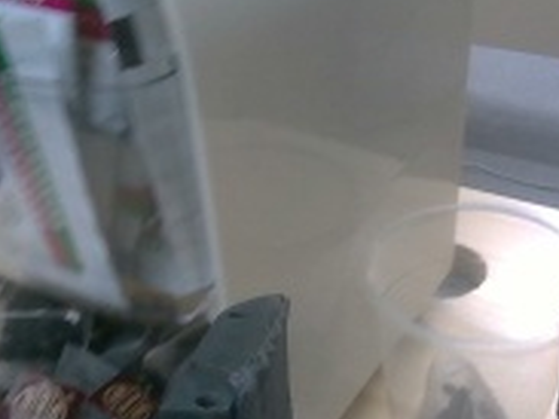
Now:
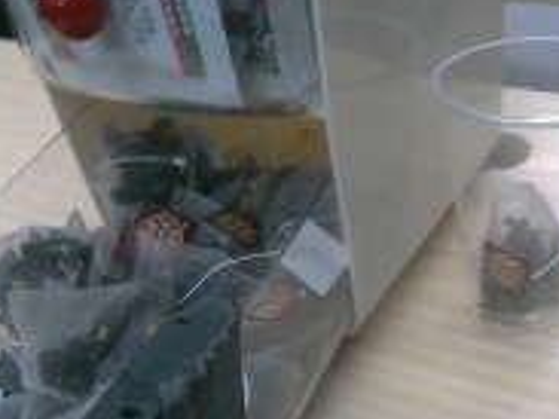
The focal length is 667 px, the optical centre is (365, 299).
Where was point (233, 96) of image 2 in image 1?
[114, 295]
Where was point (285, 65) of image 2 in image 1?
[179, 267]
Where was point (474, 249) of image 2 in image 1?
out of view
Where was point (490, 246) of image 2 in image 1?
out of view
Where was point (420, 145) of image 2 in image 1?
[351, 311]
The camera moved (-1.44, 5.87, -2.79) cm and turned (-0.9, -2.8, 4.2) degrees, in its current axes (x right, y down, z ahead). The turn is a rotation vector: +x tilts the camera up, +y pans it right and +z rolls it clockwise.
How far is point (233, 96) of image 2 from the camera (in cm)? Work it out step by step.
Match in image 1: (114, 295)
Lens distortion: small
With the camera's turn undone = (114, 295) rotated by (0.9, 2.8, -4.2) degrees = (151, 302)
Parallax in y = 302 - 96 = 206 px
Pixels from centre = 302 - 299 = 3 px
Depth = (focal length × move down - pixels from centre × move ahead) / parallax = (667 × 5.87 - 3 × (-2.79)) / 206 = (3915.29 - (-8.37)) / 206 = 3923.66 / 206 = 19.0 cm
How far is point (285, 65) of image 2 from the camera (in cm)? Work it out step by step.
Match in image 1: (179, 267)
Lens distortion: small
With the camera's turn undone = (179, 267) rotated by (0.9, 2.8, -4.2) degrees = (211, 269)
Parallax in y = 269 - 65 = 204 px
Pixels from centre = 269 - 299 = -30 px
Depth = (focal length × move down - pixels from centre × move ahead) / parallax = (667 × 5.87 - (-30) × (-2.79)) / 204 = (3915.29 - 83.7) / 204 = 3831.59 / 204 = 18.8 cm
